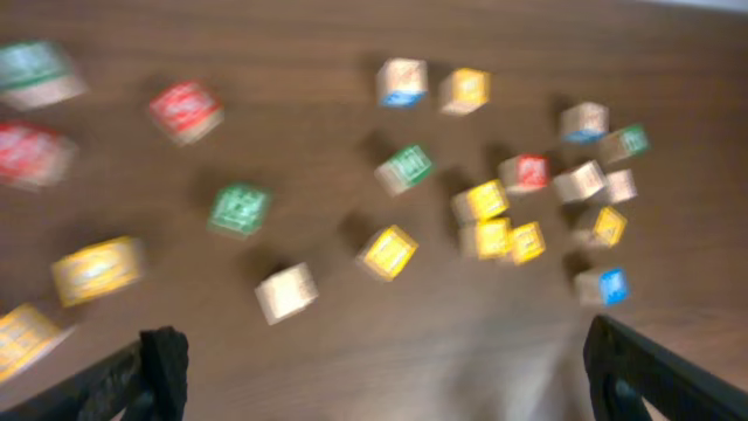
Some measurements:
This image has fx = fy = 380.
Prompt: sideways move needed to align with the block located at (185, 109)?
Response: left 14.3 cm

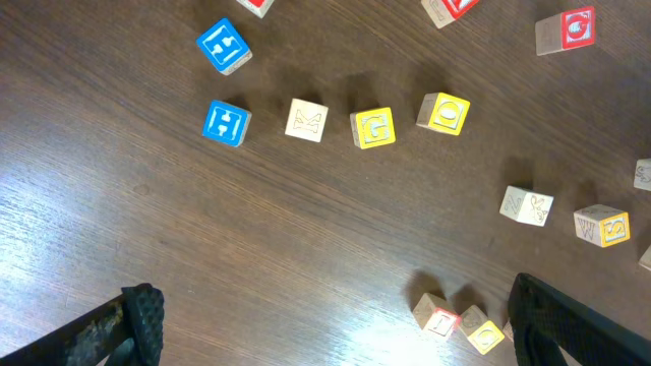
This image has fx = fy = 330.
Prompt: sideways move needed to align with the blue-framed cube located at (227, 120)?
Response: left 8.0 cm

